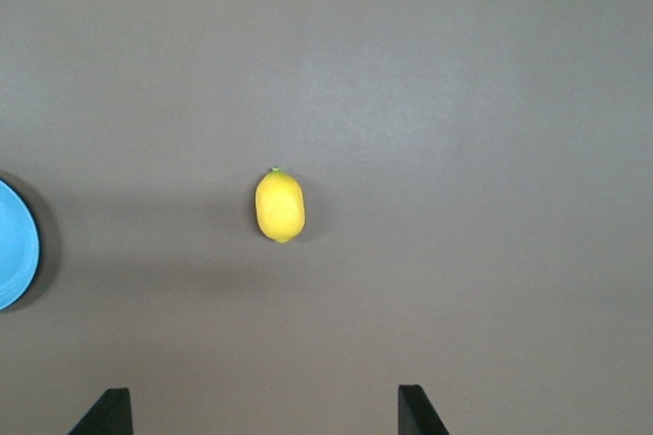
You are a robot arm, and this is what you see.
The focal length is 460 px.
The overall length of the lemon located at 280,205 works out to 9.0 cm.
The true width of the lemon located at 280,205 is 6.1 cm.
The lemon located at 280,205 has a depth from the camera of 53.9 cm.
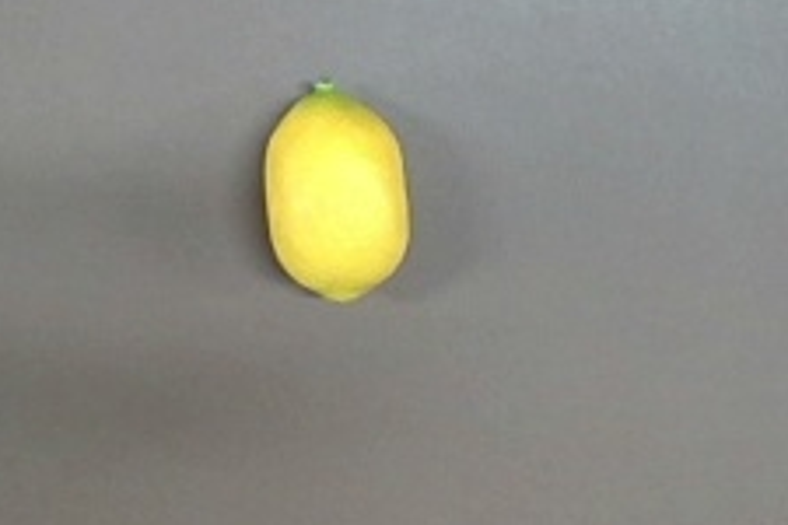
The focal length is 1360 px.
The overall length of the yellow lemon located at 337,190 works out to 9.1 cm.
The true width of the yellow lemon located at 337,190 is 6.1 cm.
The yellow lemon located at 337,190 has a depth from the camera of 55.1 cm.
